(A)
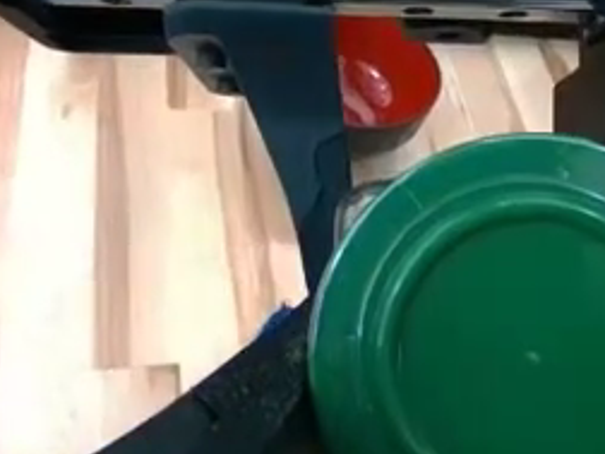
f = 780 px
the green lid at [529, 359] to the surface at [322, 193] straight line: 7.5 cm
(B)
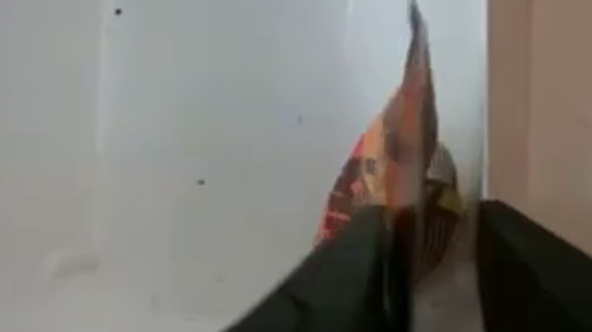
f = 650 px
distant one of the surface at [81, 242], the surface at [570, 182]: the surface at [81, 242]
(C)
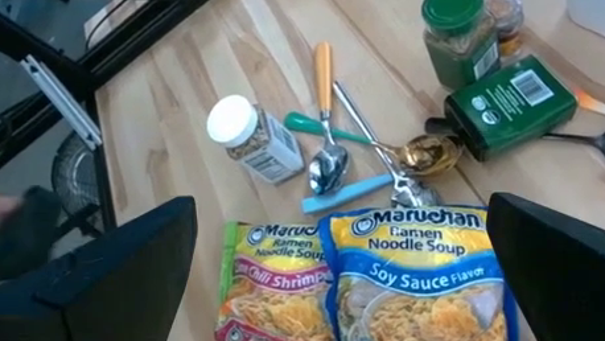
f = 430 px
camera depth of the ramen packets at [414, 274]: 30.4 cm
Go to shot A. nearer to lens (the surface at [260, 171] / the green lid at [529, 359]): the green lid at [529, 359]
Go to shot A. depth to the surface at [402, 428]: 7.5 cm
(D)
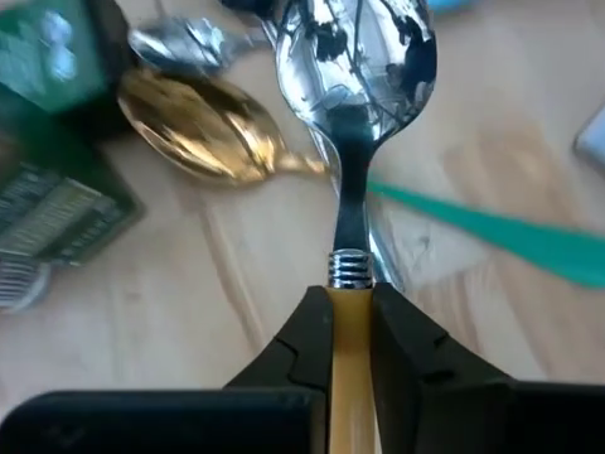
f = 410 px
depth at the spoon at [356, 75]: 9.8 cm
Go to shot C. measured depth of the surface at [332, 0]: 51.1 cm
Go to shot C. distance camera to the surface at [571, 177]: 32.5 cm
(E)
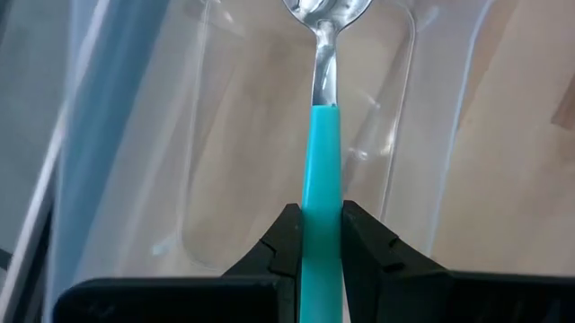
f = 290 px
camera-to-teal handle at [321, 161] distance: 10.3 cm
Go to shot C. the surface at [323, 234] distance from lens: 34.6 cm
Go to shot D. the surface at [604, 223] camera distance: 15.9 cm
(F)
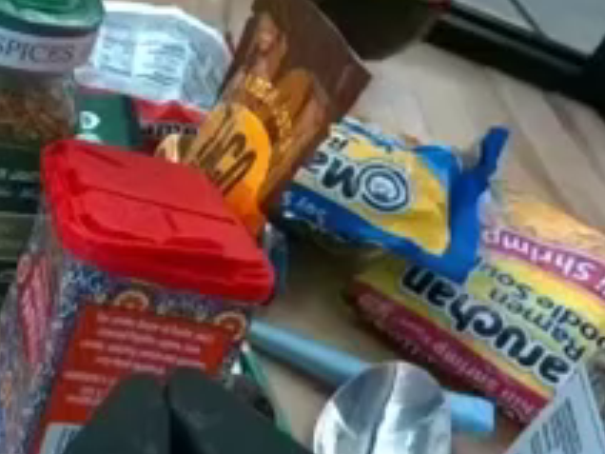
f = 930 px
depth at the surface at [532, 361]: 34.9 cm
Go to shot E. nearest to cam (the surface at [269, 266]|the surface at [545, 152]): the surface at [269, 266]
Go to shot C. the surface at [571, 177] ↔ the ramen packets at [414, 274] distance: 14.7 cm
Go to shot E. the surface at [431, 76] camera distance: 16.2 cm
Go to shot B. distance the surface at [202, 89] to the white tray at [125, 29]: 3.5 cm
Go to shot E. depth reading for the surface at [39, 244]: 18.5 cm
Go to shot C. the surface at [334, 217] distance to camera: 35.5 cm
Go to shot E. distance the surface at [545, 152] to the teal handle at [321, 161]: 14.4 cm
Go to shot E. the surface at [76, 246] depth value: 18.5 cm
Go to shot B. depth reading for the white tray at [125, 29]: 23.0 cm
